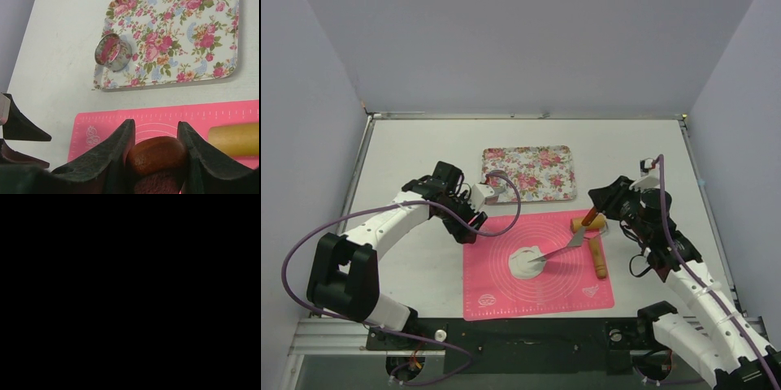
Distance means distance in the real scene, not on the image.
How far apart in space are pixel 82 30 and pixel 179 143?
0.57 metres

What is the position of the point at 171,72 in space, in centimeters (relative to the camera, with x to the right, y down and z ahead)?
(7.3, -4.2, 40.7)

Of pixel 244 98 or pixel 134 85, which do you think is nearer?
pixel 244 98

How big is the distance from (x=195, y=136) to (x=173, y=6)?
0.39 meters

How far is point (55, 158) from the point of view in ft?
1.79

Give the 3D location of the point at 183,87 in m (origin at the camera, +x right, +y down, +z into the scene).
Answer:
(0.089, -0.015, 0.387)

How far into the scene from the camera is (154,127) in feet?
1.32

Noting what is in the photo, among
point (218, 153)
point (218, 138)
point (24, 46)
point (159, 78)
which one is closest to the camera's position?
point (218, 153)

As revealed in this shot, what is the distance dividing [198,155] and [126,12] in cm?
48.8

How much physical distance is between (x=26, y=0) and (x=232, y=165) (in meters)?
0.97

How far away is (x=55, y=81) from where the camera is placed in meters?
0.63

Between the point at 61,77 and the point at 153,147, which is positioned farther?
the point at 61,77

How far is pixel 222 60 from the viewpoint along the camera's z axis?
0.35 metres

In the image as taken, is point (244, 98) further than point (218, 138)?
Yes

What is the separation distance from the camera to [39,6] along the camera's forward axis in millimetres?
820

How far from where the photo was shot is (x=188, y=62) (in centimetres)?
39.0

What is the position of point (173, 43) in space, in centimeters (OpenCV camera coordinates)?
(8.0, -9.5, 42.1)

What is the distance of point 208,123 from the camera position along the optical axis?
1.122 feet

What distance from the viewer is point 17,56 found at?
0.87 meters

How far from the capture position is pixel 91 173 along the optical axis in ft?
0.23

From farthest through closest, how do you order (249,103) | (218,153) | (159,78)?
(159,78), (249,103), (218,153)

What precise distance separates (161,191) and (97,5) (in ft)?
1.90

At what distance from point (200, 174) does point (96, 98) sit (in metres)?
0.46
